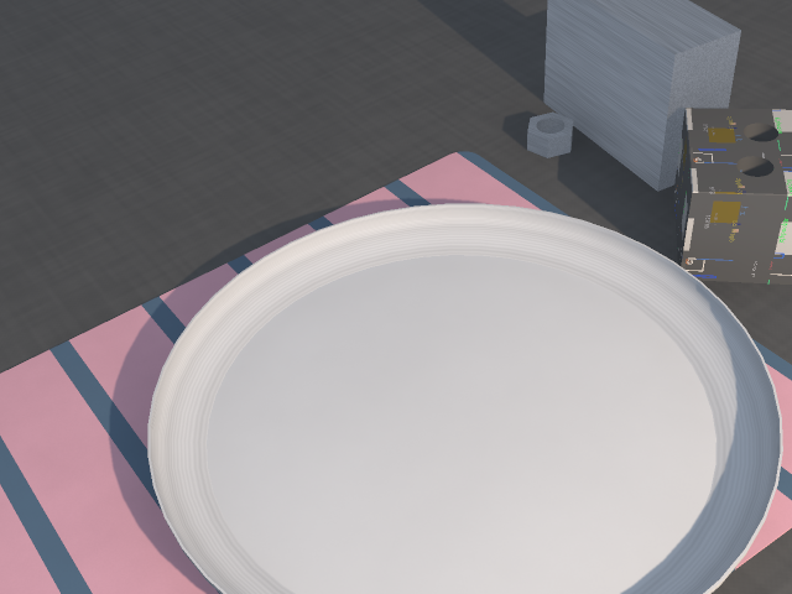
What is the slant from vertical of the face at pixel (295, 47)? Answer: 90°.
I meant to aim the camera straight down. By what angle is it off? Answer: 48°.
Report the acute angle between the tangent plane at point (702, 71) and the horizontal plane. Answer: 90°.
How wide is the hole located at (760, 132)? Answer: 17 mm.
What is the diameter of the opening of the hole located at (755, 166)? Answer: 17 mm.
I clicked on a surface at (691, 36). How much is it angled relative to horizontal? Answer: 0°.
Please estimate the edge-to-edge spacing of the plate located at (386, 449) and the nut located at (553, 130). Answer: 79 mm.
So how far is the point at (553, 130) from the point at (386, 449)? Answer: 268 mm.
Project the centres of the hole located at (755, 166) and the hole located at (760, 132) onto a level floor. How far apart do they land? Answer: 30 mm.
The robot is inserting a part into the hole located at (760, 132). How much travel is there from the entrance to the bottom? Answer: 9 mm.
